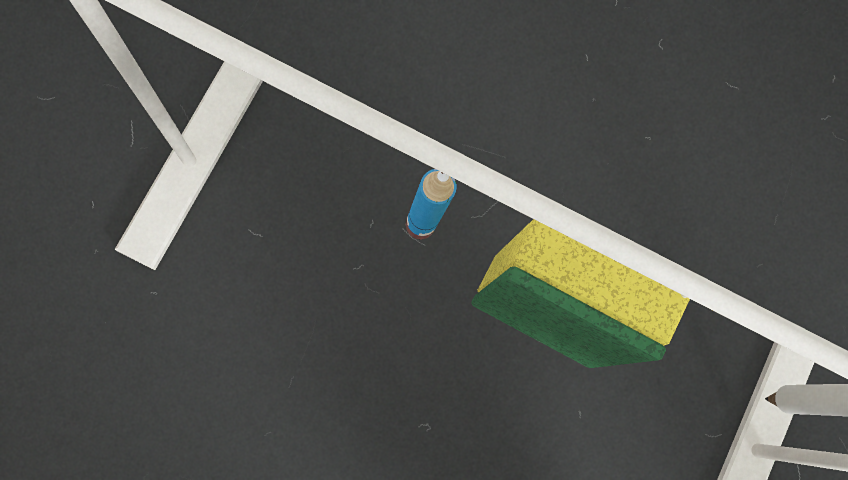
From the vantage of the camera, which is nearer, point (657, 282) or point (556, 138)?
point (657, 282)

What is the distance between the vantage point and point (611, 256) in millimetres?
344

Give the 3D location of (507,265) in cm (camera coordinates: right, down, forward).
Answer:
(3.5, 1.1, 37.6)

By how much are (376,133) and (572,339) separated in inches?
5.53

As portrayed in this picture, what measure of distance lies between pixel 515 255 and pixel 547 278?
1.6cm

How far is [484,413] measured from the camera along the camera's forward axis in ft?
2.104

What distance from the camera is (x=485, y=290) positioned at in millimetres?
416

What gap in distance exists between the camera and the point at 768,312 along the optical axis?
344 mm

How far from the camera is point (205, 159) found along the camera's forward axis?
0.642 metres

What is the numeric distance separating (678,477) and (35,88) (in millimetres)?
547

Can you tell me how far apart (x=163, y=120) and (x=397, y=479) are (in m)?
0.292

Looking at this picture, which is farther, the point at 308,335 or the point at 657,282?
the point at 308,335

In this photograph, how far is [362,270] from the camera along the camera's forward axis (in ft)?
2.135

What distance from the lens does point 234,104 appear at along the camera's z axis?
0.651 meters

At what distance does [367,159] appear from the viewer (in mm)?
665

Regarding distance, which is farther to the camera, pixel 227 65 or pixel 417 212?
pixel 227 65

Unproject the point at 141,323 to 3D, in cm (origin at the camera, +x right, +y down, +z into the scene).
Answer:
(-20.0, 5.9, 63.0)
